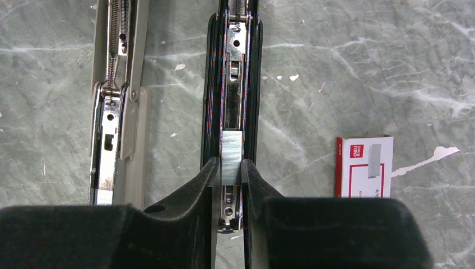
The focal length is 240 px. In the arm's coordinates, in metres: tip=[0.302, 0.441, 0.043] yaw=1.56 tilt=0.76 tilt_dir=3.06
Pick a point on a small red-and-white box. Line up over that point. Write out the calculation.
Small red-and-white box: pixel (363, 153)
Going straight down, the gripper lands at: (232, 163)
Error right in the picture ≈ 0.097 m
Error up in the picture ≈ 0.000 m
Picture right, in the arm's axes = (cos(yaw), sin(yaw)) = (cos(1.56), sin(1.56)) = (0.011, 1.000)
Picture up, in the arm's axes = (-sin(yaw), cos(yaw)) = (-1.000, 0.011)
Move = error right × picture right + error up × picture up = 0.097 × (0.011, 1.000) + 0.000 × (-1.000, 0.011) = (0.001, 0.097) m
New position = tip + move = (0.302, 0.441) + (0.001, 0.097) = (0.303, 0.538) m
Distance to move = √(0.001² + 0.097²) = 0.097 m
Lined up to begin with (within 0.02 m)? 0.097 ≥ 0.02, so no
